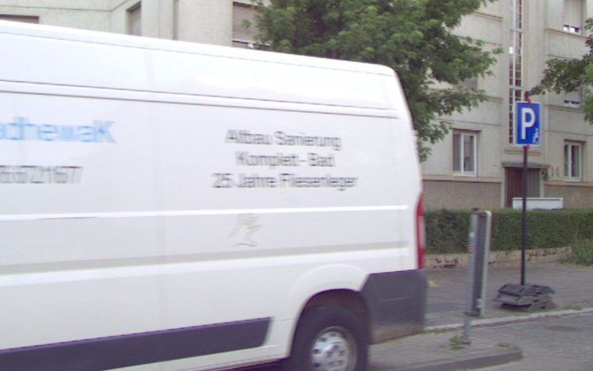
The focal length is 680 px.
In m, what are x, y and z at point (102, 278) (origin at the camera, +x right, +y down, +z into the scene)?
(-1.14, 0.52, 3.87)

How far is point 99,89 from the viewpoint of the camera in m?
3.96

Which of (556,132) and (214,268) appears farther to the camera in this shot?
(556,132)

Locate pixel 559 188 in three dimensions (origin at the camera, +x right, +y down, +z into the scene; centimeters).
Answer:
(1089, 11, 2971)

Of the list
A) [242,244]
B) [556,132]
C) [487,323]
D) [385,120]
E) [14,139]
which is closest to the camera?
[14,139]

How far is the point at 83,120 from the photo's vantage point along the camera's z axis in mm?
3884

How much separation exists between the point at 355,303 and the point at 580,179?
91.6ft

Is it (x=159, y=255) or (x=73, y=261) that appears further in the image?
(x=159, y=255)

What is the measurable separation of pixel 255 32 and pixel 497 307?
564 cm

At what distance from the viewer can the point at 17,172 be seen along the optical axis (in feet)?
11.9

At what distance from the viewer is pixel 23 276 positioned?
3601 millimetres

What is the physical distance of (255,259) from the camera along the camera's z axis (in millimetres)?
4508

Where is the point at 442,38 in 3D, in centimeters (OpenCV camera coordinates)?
(256, -252, 1241)

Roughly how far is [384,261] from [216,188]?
5.05 ft

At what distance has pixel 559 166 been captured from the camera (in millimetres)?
30149

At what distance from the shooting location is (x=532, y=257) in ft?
54.3

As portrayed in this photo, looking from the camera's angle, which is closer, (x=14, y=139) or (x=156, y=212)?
(x=14, y=139)

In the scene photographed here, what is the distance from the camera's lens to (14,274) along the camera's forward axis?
3.56 meters

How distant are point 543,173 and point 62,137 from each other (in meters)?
27.7

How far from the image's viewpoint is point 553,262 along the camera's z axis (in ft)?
51.6

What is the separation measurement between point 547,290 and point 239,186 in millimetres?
8544

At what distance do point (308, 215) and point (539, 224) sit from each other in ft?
44.2

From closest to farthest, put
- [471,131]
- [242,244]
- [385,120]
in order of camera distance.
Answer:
[242,244] < [385,120] < [471,131]
